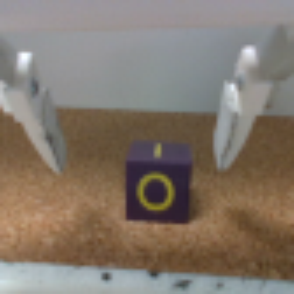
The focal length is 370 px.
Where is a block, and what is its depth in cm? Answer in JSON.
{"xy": [155, 187], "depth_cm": 19.6}
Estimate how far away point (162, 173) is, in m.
0.193
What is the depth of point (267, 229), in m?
0.199
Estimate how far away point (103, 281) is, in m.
0.173
